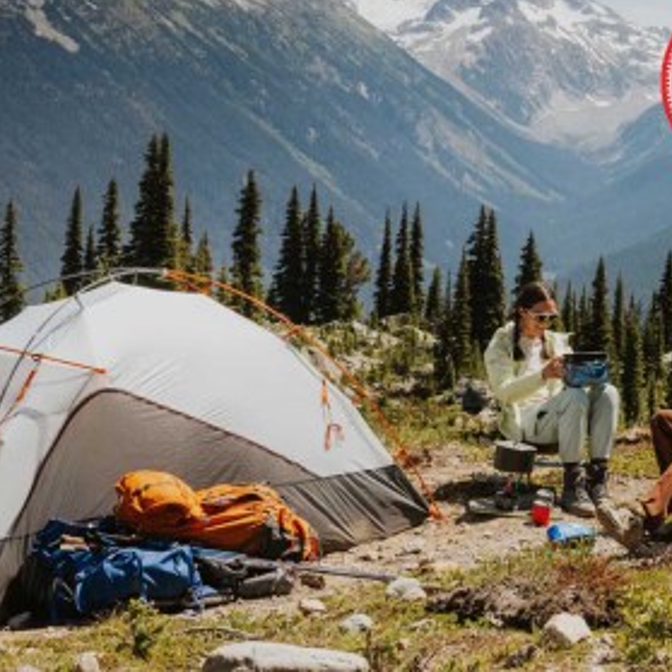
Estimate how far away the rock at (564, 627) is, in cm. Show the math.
Edge pixels: (542, 629), (590, 629)
Actual size ≈ 28.8 cm
Size in pixels = 590 - 542 = 48 px
Focal length ≈ 1100 px
Distance = focal length × actual size / size in pixels = 1100 × 28.8 / 48 = 660.0 cm
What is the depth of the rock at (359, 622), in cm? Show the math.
Edge pixels: (339, 623), (374, 623)
Actual size ≈ 24.3 cm
Size in pixels = 374 - 339 = 35 px
Distance = focal length × actual size / size in pixels = 1100 × 24.3 / 35 = 763.7 cm
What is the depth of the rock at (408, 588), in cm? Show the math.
Edge pixels: (385, 588), (426, 593)
Actual size ≈ 31.5 cm
Size in pixels = √((426 - 385)² + (593 - 588)²) = 41 px
Distance = focal length × actual size / size in pixels = 1100 × 31.5 / 41 = 845.1 cm
